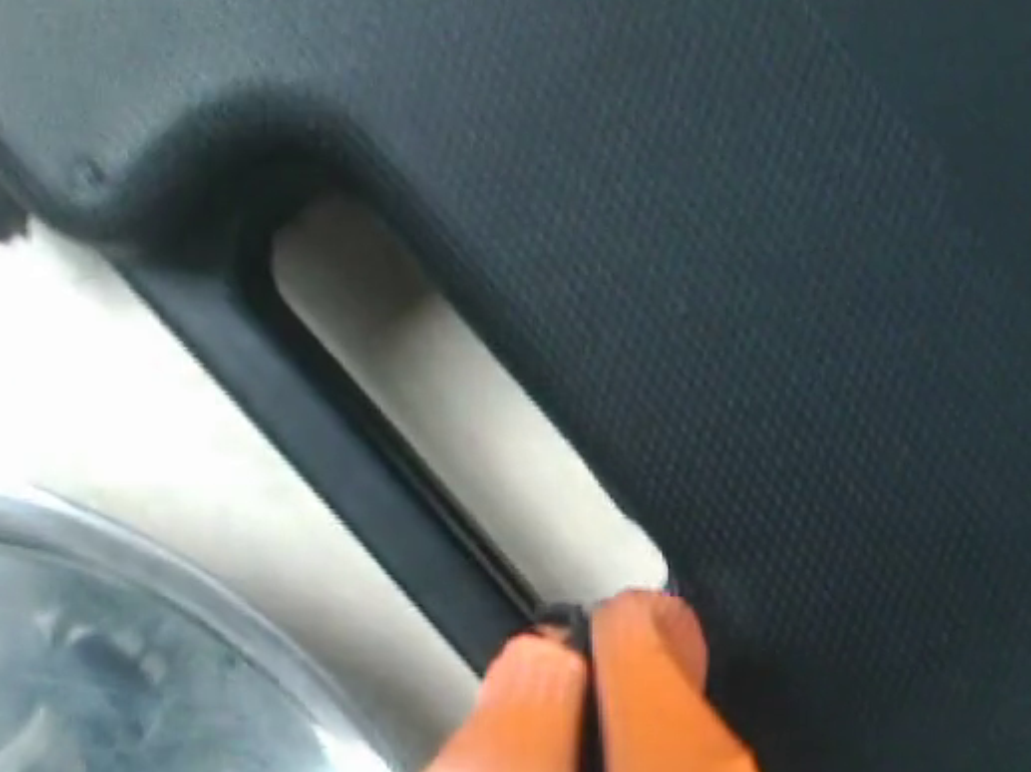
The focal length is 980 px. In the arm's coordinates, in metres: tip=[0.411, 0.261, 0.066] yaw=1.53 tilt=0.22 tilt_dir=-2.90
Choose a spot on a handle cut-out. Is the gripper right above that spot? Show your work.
Handle cut-out: pixel (459, 423)
Where the gripper would land: (610, 510)
Error right in the image ≈ -0.032 m
Error up in the image ≈ 0.017 m
Image right, in the arm's axes = (cos(yaw), sin(yaw)) = (cos(1.53), sin(1.53)) = (0.041, 0.999)
Image up, in the arm's axes = (-sin(yaw), cos(yaw)) = (-0.999, 0.041)
Move = error right × image right + error up × image up = -0.032 × (0.041, 0.999) + 0.017 × (-0.999, 0.041) = (-0.018, -0.031) m
Goal = tip + move = (0.411, 0.261) + (-0.018, -0.031) = (0.393, 0.230) m
Length of the move = √((-0.018)² + (-0.031)²) = 0.036 m
Lined up (within 0.02 m)? 0.036 ≥ 0.02, so no
